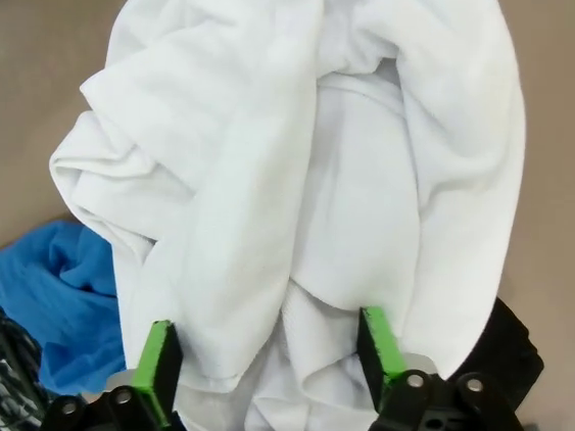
From the viewpoint of this photo, the point at (x=287, y=87) is 12.1 centimetres away.
The image puts the point at (x=274, y=125) at a depth of 12.1 centimetres.
Seen from the camera, the point at (x=166, y=118) lies at a depth of 15.2 centimetres.
Along the camera's viewing axis, the point at (x=255, y=319) is 12.6 centimetres out.
As for the point at (x=555, y=315) and the point at (x=217, y=176), the farther away is the point at (x=555, y=315).
The distance from the camera to the point at (x=361, y=241) comes out to 12.7 centimetres.
Taking depth into account, the point at (x=255, y=319) and the point at (x=361, y=241) are 4.6 centimetres apart.
